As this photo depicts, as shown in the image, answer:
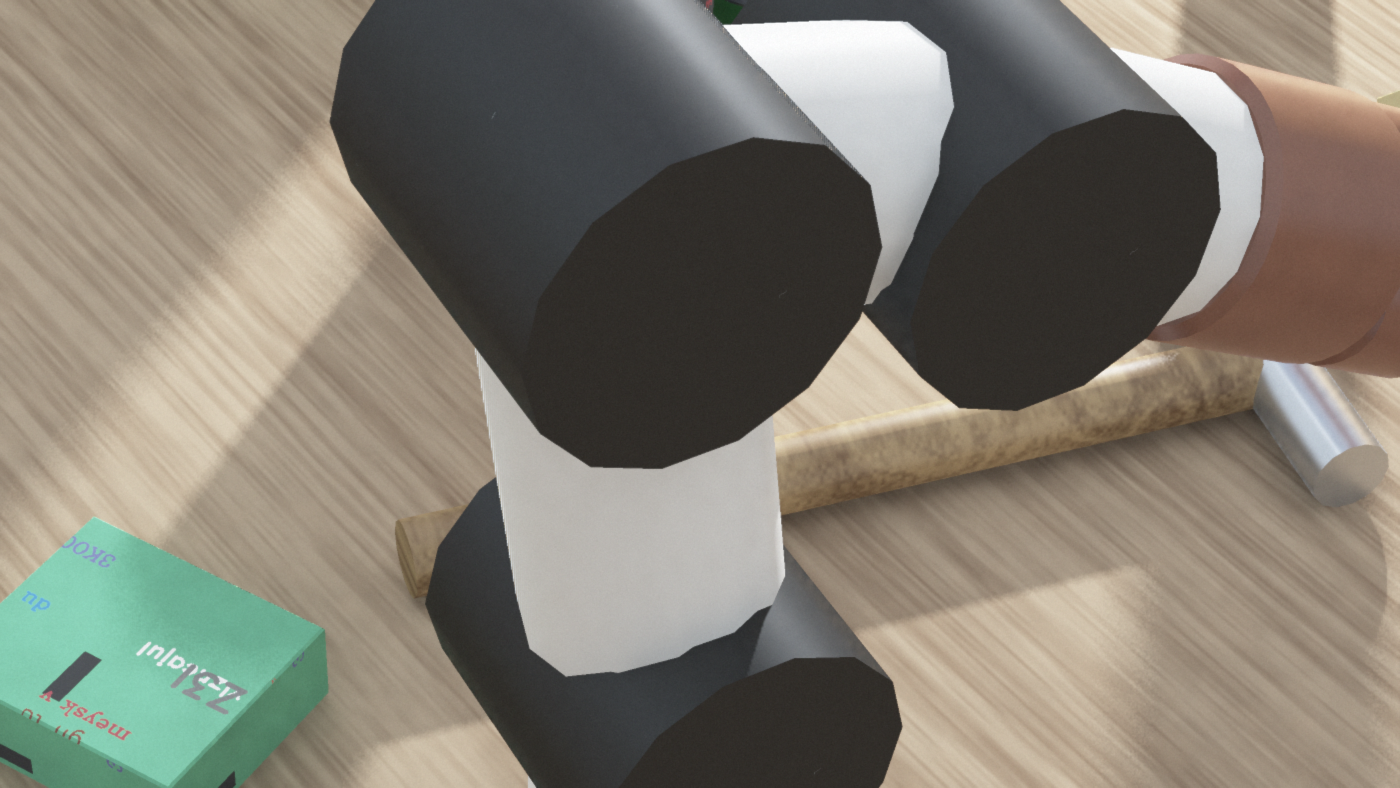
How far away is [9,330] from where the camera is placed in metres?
1.119

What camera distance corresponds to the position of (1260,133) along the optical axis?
32.19 inches

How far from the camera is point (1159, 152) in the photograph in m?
0.760

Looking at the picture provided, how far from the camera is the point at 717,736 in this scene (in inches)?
31.05

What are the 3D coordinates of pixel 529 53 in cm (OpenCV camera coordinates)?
(-3.5, -7.0, 69.1)

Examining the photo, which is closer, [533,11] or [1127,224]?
[533,11]

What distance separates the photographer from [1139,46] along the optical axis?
1.259 metres

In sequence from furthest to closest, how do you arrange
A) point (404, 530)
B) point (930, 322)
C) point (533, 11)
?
point (404, 530)
point (930, 322)
point (533, 11)

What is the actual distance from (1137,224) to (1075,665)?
0.279 meters

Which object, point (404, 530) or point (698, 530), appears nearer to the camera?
point (698, 530)

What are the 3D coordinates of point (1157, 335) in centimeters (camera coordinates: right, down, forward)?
(11.5, -1.5, 84.0)

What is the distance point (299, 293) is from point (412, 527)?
0.482ft

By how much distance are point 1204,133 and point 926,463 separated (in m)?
0.276

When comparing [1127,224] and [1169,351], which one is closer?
[1127,224]

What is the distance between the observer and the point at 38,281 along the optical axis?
1138mm

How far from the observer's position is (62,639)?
3.204 feet

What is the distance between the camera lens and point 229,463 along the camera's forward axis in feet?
3.528

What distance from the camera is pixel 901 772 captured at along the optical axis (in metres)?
0.989

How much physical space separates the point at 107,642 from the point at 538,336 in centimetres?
34.5

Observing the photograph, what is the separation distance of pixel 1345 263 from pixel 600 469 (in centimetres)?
21.0

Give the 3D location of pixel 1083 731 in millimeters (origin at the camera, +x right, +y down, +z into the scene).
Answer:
(115, 101, 1003)

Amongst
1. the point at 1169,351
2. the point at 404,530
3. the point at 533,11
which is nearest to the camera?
the point at 533,11
